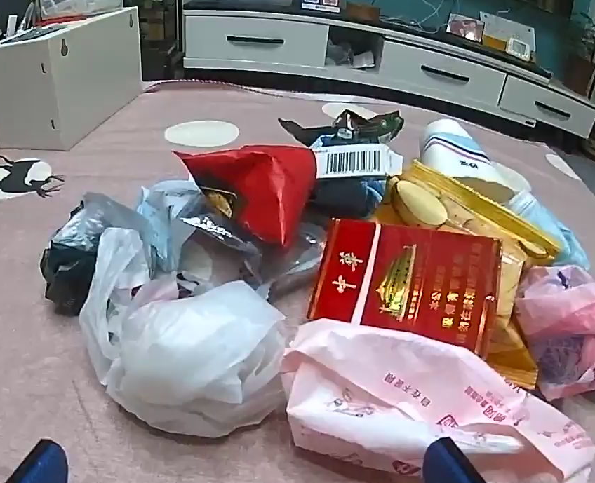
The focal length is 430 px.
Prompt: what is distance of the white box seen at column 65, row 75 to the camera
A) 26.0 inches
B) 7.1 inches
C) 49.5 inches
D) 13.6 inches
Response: D

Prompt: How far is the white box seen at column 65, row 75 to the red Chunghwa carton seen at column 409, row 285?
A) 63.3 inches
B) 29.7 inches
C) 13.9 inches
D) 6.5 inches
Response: C

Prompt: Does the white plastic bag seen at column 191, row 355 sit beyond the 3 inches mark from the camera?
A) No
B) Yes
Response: B

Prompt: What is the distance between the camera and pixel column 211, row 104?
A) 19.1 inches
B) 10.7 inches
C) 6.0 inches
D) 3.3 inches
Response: A

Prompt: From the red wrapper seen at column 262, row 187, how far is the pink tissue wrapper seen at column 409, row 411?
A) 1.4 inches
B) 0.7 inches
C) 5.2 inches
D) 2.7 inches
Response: C

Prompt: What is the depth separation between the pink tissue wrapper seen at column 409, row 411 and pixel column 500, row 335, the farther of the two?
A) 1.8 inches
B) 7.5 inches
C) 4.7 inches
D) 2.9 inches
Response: A

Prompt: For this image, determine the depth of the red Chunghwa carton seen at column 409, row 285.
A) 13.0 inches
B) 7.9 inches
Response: B

